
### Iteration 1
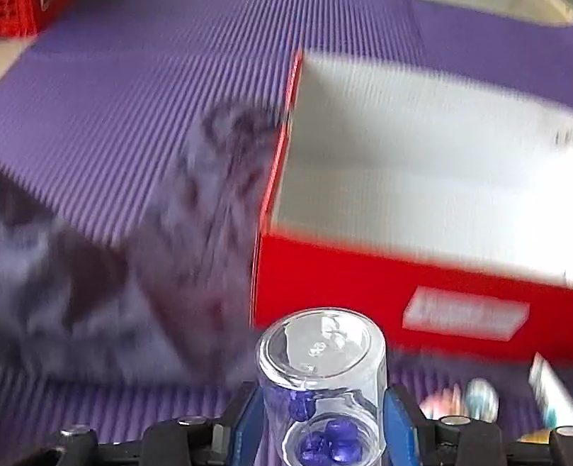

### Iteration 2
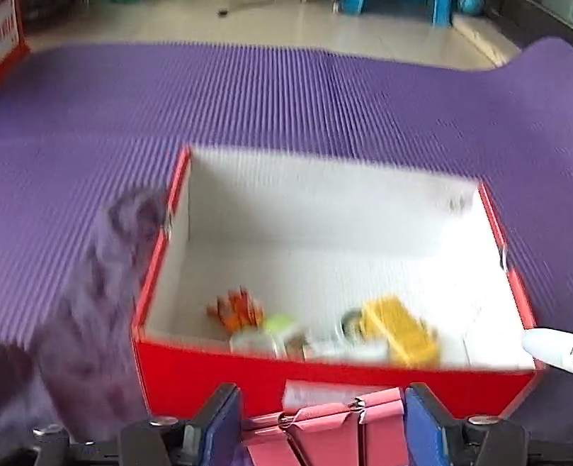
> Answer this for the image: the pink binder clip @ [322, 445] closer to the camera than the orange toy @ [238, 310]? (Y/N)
Y.
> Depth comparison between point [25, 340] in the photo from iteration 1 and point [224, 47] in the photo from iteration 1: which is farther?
Point [224, 47] in the photo from iteration 1.
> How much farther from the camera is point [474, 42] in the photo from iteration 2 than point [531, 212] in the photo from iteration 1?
0.851 meters.
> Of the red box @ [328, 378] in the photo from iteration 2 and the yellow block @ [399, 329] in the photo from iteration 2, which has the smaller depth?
The red box.
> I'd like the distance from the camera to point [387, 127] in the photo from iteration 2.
About 0.832 meters.
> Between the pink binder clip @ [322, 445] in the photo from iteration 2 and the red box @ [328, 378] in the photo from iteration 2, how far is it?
About 0.191 meters.
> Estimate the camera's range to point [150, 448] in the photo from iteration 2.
About 0.089 meters.
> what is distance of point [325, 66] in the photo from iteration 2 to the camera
About 1.010 meters.
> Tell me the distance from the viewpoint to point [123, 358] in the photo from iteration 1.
About 0.320 meters.
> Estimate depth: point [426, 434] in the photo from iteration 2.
About 0.112 meters.
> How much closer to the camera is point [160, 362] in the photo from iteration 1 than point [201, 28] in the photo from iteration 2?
0.874 meters.
